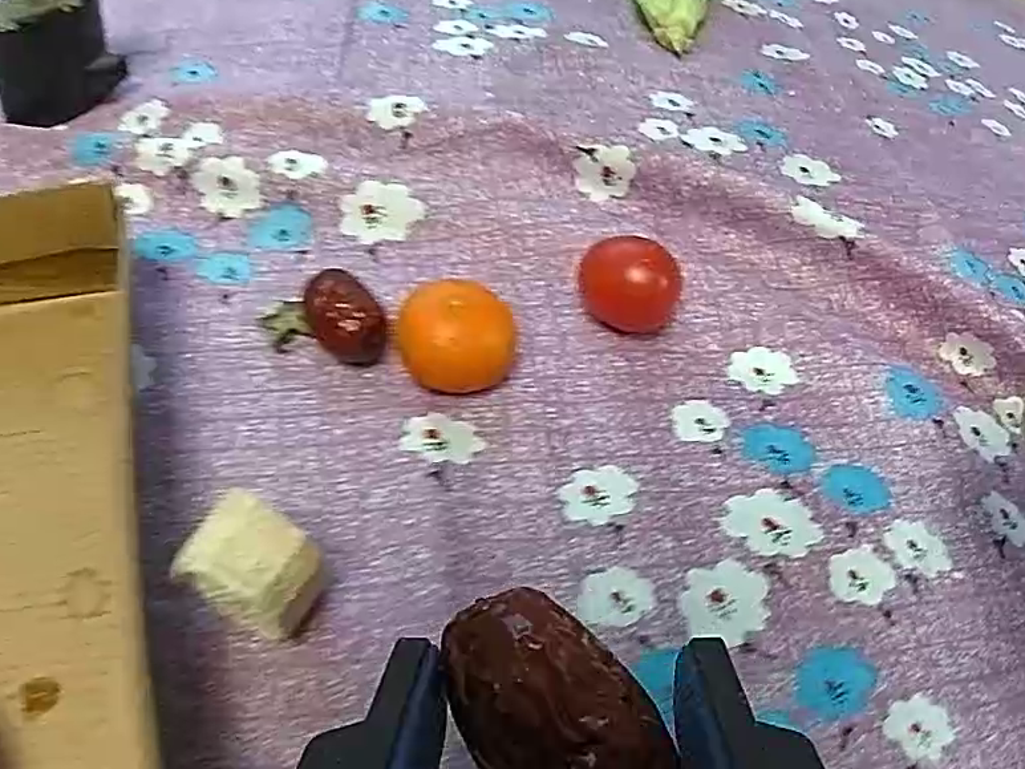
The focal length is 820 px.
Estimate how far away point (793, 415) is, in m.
0.244
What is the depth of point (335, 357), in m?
0.228
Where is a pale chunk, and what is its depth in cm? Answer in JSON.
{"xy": [247, 563], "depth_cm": 15.9}
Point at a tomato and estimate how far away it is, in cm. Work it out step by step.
Position in the image: (628, 284)
Edge pixels: (576, 286), (683, 286)
Apparent span = 683 - 576 = 107 px
Actual span ≈ 3.2 cm
Depth = focal length · actual span / apparent span = 820 · 3.2 / 107 = 24.5 cm
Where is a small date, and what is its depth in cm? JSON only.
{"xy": [347, 315], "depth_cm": 22.0}
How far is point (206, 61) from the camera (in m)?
0.328
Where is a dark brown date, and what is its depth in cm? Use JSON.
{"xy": [562, 745], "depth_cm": 10.3}
